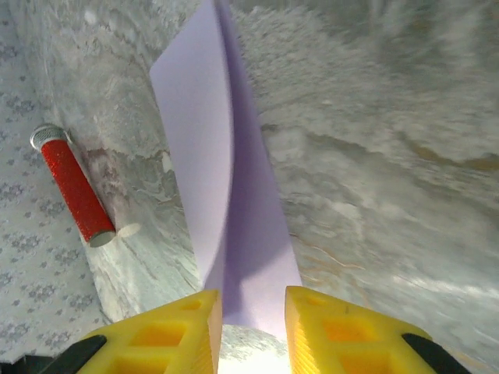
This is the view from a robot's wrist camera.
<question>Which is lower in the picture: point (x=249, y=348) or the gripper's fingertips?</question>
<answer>point (x=249, y=348)</answer>
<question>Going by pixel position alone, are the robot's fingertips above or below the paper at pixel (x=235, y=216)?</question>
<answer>below</answer>
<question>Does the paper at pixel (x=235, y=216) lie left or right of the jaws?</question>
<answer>left</answer>
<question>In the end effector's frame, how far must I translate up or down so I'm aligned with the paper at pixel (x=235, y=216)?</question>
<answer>down: 0.029 m</answer>
